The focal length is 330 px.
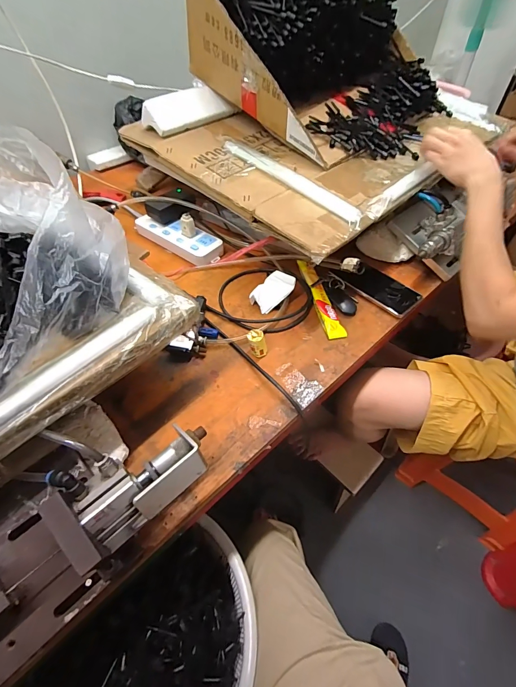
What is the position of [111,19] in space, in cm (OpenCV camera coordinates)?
(-36.8, -81.4, 83.3)

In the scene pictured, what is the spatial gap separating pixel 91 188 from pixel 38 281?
2.212ft

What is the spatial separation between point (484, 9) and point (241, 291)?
1.246 meters

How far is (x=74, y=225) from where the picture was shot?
0.341 m

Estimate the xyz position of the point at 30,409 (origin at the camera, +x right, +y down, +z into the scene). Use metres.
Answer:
(-0.214, 0.062, 0.312)

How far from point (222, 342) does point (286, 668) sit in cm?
43.4

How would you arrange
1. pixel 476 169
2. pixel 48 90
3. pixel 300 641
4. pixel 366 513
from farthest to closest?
pixel 366 513, pixel 48 90, pixel 476 169, pixel 300 641

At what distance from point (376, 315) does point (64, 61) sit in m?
0.942

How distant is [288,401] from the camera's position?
1.550 feet

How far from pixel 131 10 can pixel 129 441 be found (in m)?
1.080

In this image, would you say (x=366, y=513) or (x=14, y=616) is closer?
(x=14, y=616)

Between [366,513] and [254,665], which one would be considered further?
[366,513]

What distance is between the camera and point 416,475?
1.044 m

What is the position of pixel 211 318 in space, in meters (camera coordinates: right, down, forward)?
(-0.079, -0.042, 0.572)

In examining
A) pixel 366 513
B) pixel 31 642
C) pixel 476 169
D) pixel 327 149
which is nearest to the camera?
pixel 31 642

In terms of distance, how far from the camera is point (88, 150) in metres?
0.934

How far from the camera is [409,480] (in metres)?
1.055

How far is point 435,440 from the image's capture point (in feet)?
1.925

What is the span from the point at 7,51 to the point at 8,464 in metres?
0.832

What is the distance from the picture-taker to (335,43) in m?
0.654

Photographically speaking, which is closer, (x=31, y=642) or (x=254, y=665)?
(x=31, y=642)

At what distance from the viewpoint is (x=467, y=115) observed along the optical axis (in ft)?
2.532

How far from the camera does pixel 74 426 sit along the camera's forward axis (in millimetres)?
399
